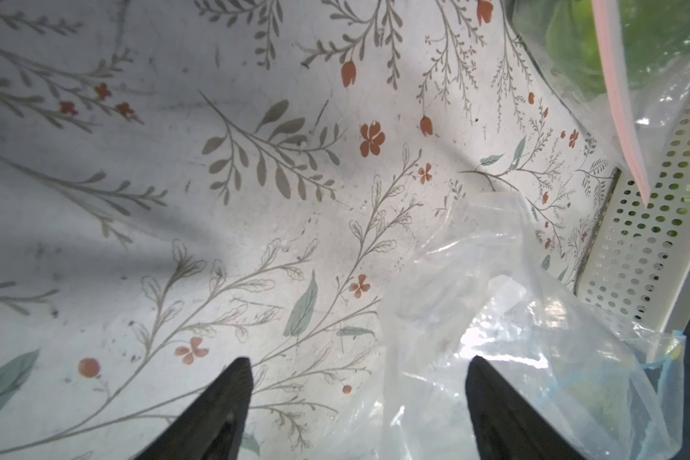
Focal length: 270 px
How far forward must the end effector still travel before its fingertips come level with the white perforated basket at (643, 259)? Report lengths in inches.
about 7.4 inches

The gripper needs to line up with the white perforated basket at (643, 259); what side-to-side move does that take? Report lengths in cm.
right: 31.9 centimeters

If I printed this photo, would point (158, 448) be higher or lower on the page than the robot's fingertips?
lower

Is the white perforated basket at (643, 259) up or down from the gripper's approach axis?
down

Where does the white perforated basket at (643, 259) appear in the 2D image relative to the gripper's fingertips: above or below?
above

